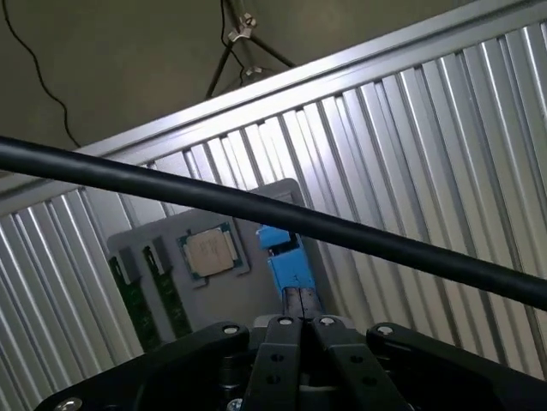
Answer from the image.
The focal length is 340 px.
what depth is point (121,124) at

About 1.186 metres from the camera.

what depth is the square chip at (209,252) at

About 0.330 metres from the camera.

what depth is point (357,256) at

About 0.346 metres from the camera.

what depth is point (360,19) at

About 1.145 metres from the camera.

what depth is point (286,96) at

About 0.335 metres from the camera.

